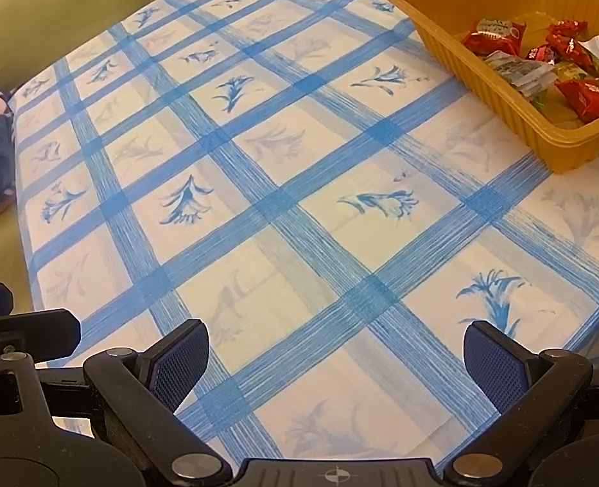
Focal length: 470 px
Operator: the camera and point (209, 374) less than 0.69 meters apart?
1) No
2) Yes
Robot: 2
Operator: I want to know how far point (280, 155) is from the camera.
1) 0.197 meters
2) 0.416 meters
Robot: 2
Operator: Range to point (485, 9)?
1) 0.446 meters
2) 0.877 meters
Robot: 1
Operator: Compute the depth of point (144, 317) in camera coordinates.
1) 0.344 meters
2) 0.559 meters
Robot: 1
Operator: Is point (438, 189) out past 0.17 meters from the camera?
1) Yes
2) No
Robot: 1
Operator: Please compute the straight-line distance between point (353, 113) and point (144, 317).
1) 0.182 meters
2) 0.255 meters
Robot: 2
Operator: Could you estimate how far point (353, 113) is from the camera?
1) 1.862 meters
2) 0.892 meters
3) 0.428 meters
4) 3.885 meters
Robot: 3
Operator: Estimate the distance that separates point (485, 9) and point (209, 374).
1) 0.924 meters
2) 0.448 meters
Robot: 2
